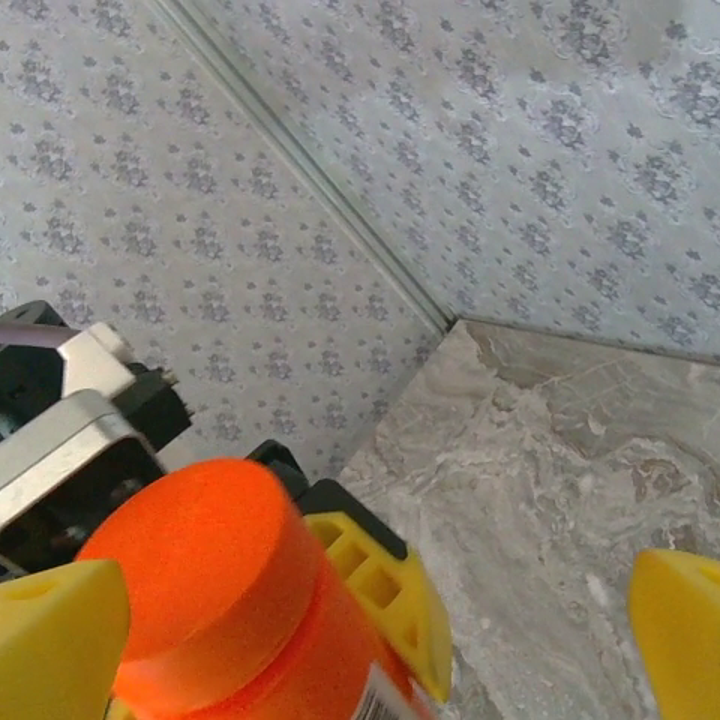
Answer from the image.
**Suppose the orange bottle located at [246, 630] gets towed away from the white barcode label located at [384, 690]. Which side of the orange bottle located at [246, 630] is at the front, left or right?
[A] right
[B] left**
B

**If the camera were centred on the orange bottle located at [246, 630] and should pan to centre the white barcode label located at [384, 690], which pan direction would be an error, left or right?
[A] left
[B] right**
A

